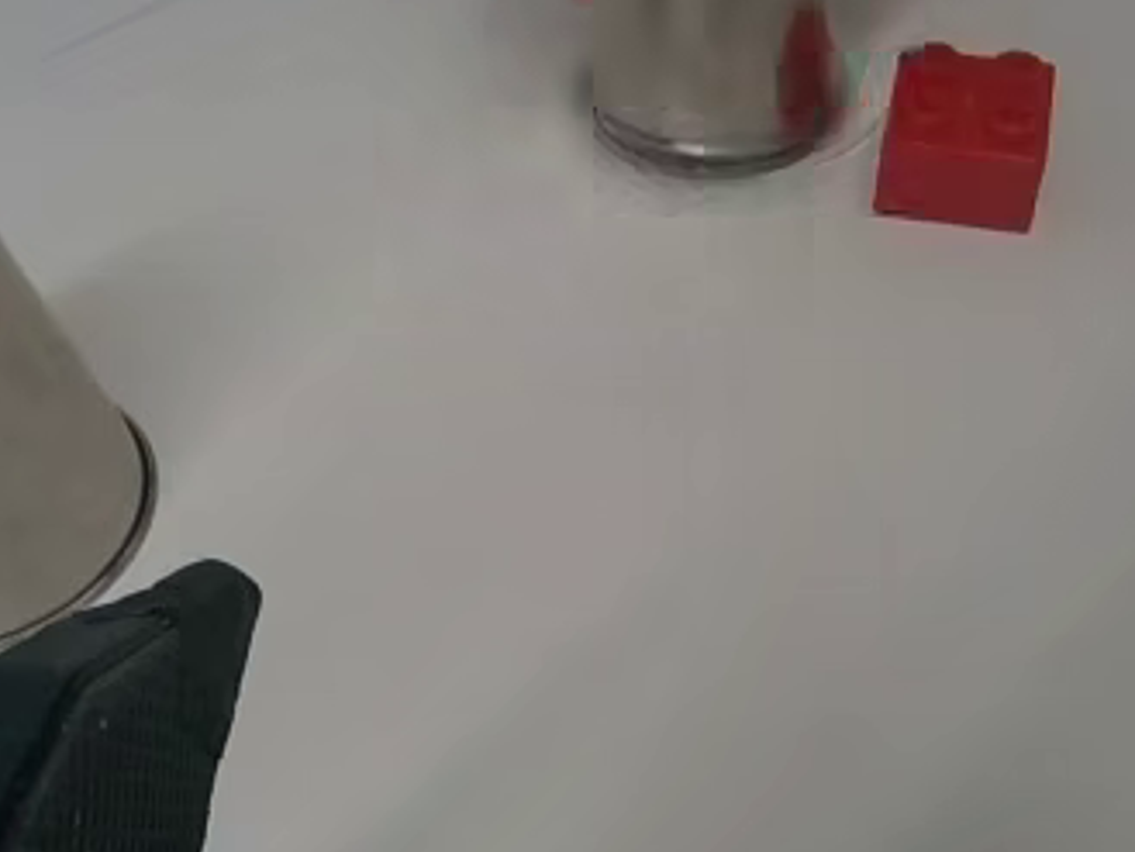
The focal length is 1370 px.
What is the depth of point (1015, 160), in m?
0.26
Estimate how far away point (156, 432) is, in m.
0.26
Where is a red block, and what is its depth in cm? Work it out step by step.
Pixel: (974, 115)
Edge pixels: (888, 124), (1045, 146)
Size in the image = sqrt((1045 - 888)^2 + (146 - 124)^2) = 159 px
True size: about 3.0 cm
Distance = focal length * true size / size in the image = 1370 * 3.0 / 159 = 25.8 cm
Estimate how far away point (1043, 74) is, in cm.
27.4
